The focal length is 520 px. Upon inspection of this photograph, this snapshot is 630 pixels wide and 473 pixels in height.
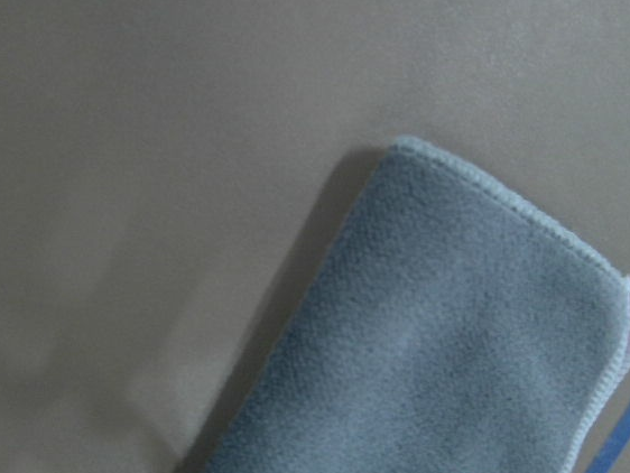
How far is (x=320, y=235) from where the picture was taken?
15.4 centimetres

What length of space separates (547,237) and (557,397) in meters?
0.06

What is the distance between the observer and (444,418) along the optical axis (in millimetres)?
171

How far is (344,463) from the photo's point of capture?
0.16 meters

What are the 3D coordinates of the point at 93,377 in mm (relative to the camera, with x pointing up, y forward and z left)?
(-38, 141, 60)

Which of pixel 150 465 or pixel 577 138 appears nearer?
pixel 150 465

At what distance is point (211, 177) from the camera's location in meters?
0.14

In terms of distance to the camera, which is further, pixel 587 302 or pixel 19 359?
pixel 587 302

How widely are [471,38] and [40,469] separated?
17.4 centimetres

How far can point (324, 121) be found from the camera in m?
0.15

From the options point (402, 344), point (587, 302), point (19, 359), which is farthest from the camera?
point (587, 302)

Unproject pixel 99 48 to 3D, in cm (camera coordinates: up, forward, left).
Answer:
(4.7, 13.0, 5.4)

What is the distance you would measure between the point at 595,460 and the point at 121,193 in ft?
0.62

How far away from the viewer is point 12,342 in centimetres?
13.5

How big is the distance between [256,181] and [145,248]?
0.116ft

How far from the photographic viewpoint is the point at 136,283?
141 millimetres

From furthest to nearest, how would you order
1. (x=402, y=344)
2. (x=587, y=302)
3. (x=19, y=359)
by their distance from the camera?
(x=587, y=302) > (x=402, y=344) > (x=19, y=359)

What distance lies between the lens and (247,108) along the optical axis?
14.3 cm

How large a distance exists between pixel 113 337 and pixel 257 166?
61 millimetres

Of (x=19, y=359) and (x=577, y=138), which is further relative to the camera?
(x=577, y=138)

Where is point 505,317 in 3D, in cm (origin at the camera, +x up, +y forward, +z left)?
(-2.7, 17.1, -6.2)

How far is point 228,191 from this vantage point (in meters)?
0.14

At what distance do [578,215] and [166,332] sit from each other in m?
0.14
